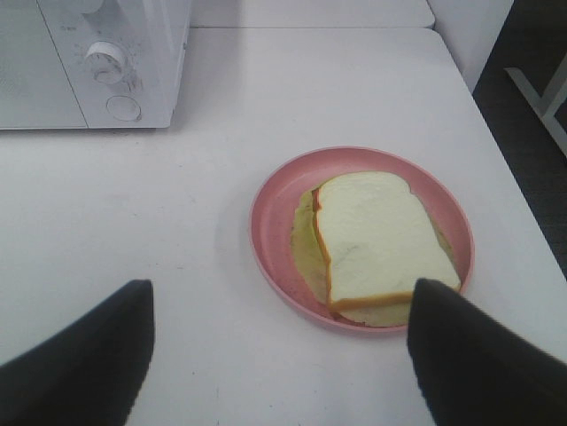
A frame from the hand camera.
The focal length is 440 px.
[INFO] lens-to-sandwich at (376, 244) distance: 0.379 meters
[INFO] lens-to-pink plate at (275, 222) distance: 0.441 meters
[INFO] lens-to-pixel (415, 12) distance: 0.718 meters
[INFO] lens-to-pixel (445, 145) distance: 0.523 meters
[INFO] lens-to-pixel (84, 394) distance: 0.079 meters
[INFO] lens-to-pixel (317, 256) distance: 0.390 meters
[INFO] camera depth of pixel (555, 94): 1.515 meters
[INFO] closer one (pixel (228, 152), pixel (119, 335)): pixel (119, 335)
